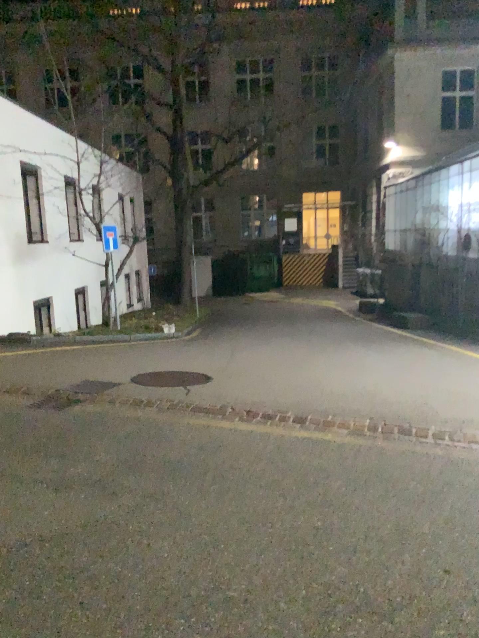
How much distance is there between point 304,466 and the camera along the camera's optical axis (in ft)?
12.6

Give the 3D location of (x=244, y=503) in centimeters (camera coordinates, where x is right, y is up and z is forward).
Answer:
(4, -119, 328)

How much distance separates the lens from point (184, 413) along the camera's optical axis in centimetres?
497

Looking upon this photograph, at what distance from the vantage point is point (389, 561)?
270 centimetres

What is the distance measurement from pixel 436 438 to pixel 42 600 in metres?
3.15

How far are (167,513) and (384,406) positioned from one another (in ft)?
8.49

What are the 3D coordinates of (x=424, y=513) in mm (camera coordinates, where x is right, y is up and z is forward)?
(1116, -1212, 3172)

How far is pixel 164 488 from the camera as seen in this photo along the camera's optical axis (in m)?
3.48

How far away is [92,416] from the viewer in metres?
4.86

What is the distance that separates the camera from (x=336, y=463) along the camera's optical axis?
3893 millimetres

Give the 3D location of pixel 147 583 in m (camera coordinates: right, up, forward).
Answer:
(-0.44, -1.30, 2.52)

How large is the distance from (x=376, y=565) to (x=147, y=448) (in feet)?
6.80

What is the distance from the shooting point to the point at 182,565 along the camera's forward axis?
265 cm

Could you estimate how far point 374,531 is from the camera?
2.98 metres

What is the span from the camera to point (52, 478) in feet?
11.8

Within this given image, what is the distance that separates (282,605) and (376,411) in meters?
2.75
